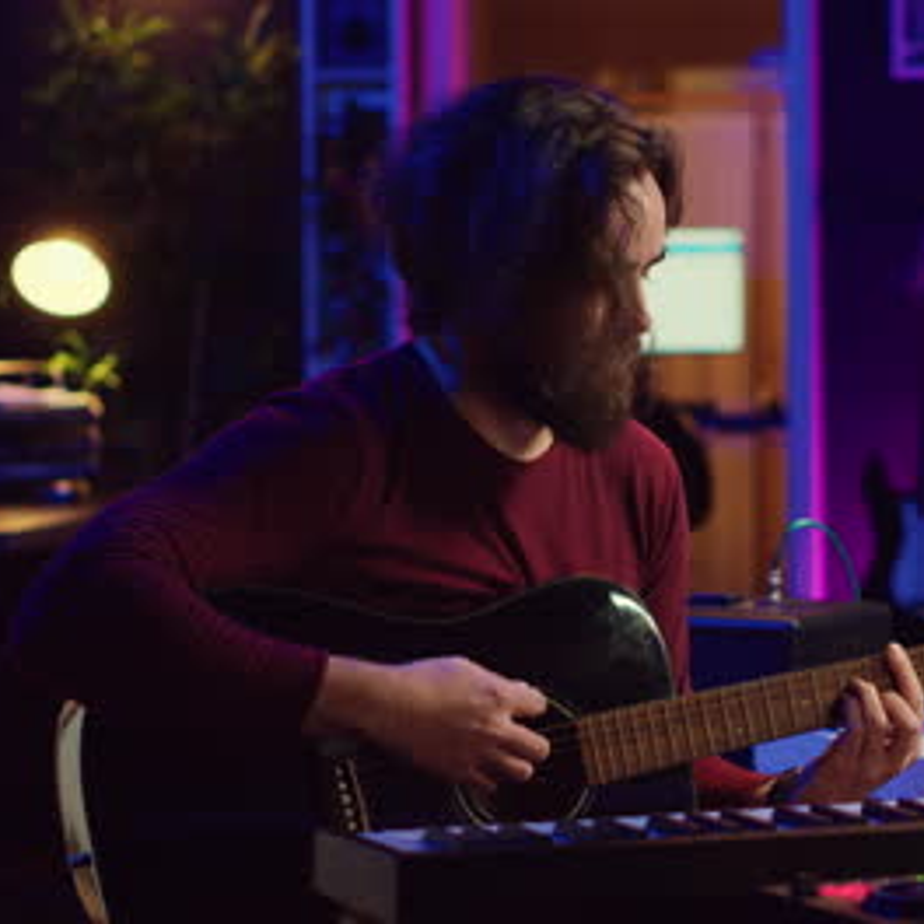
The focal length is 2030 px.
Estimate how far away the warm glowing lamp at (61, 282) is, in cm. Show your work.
Endpoints: (9, 277), (112, 277)
Actual size ~ 27.6 cm
Apparent size = 112 - 9 = 103 px
Distance = focal length * actual size / apparent size = 2030 * 27.6 / 103 = 544.0 cm
